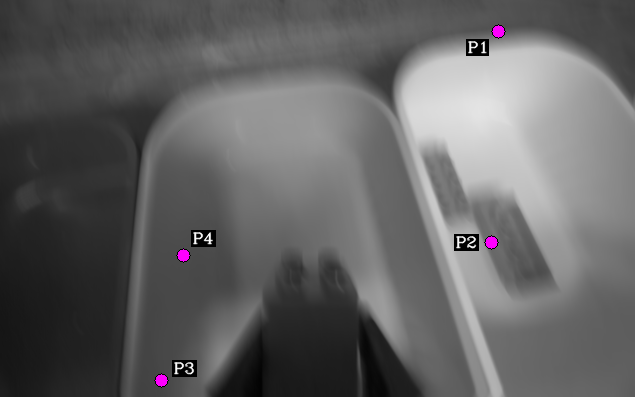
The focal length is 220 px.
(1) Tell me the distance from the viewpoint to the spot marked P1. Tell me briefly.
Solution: Roughly 0.271 m.
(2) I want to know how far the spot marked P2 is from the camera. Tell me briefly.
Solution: 0.178 m.
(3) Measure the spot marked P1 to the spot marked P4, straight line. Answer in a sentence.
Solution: It comes to 0.403 m.
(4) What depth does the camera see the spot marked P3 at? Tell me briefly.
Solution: About 0.115 m from the camera.
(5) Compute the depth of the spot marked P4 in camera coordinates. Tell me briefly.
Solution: Estimated at 0.151 m.
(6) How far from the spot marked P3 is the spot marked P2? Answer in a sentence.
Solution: They're about 0.236 m apart.
